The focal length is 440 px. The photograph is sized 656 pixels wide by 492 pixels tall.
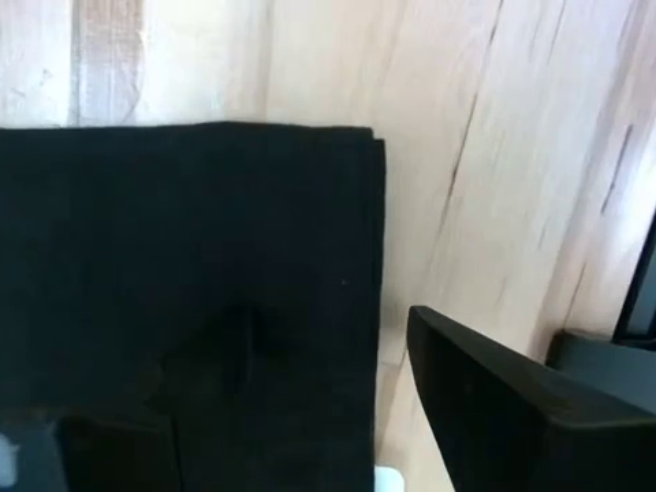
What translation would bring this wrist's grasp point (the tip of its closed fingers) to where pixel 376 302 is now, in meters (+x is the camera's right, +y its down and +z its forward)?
(0.011, -0.006, 0.004)

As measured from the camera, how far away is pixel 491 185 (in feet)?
0.368

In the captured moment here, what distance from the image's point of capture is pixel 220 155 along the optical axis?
0.335 feet

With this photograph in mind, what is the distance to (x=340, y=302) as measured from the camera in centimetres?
11.2

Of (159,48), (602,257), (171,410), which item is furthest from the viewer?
(602,257)

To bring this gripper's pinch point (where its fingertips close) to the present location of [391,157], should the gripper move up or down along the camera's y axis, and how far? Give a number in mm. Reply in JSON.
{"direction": "up", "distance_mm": 42}

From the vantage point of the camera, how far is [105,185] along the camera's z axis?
0.101 m

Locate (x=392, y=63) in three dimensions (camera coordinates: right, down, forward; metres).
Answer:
(0.015, -0.042, 0.103)

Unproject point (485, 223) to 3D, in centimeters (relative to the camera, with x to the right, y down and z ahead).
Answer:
(3.9, -0.6, 11.5)

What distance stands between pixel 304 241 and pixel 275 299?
0.016m

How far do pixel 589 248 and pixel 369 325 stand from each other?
0.198ft

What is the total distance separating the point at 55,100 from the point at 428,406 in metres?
0.108

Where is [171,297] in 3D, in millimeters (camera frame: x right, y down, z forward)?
(-39, 13, 107)

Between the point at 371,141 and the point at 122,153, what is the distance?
5.9cm

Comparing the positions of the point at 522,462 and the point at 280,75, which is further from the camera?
the point at 280,75

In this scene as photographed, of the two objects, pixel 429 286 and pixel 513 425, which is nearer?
pixel 513 425

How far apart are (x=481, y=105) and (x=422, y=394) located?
0.222 ft

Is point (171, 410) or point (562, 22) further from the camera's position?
point (562, 22)

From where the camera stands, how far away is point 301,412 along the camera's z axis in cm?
11.7

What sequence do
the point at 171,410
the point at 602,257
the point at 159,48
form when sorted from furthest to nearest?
1. the point at 602,257
2. the point at 159,48
3. the point at 171,410

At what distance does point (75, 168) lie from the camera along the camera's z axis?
10.0 centimetres

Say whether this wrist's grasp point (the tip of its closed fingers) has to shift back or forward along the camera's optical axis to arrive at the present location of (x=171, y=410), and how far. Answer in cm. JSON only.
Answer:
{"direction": "back", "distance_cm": 5.2}

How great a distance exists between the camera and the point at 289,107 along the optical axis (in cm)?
10.4

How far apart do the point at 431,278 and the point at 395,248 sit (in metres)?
0.013

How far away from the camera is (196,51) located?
0.099 meters

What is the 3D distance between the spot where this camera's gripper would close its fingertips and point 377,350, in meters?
0.015

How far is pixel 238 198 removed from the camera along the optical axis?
104 millimetres
